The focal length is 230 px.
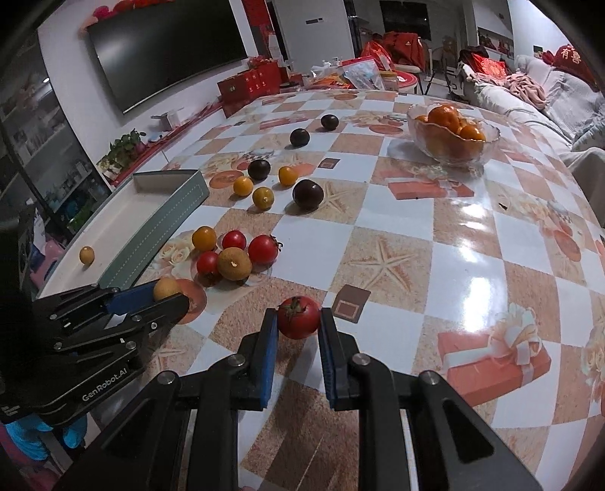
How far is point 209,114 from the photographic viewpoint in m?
1.831

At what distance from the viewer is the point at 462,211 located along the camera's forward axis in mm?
169

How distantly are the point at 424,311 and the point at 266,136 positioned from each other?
1.147 ft

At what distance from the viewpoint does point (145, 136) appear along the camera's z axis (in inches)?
59.23

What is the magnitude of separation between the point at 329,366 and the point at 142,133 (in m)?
2.229

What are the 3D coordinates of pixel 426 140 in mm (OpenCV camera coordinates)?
(145, -131, 205)

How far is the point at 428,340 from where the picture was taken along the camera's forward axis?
4.57 inches

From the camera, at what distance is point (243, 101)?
185.6cm

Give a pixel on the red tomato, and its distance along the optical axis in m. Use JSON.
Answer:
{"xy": [298, 317], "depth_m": 0.103}

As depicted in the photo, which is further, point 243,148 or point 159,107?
point 159,107

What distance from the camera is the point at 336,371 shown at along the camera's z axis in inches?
2.75

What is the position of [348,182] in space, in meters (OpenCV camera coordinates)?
(0.052, -0.077, 0.222)

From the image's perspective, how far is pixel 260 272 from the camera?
175 millimetres

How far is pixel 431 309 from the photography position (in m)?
0.127

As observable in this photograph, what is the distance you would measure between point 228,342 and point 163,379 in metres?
0.086

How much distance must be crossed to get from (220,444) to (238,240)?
0.155 m

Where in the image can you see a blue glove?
(34, 431)

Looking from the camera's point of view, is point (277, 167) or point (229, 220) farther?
point (277, 167)

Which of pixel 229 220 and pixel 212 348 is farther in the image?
pixel 229 220
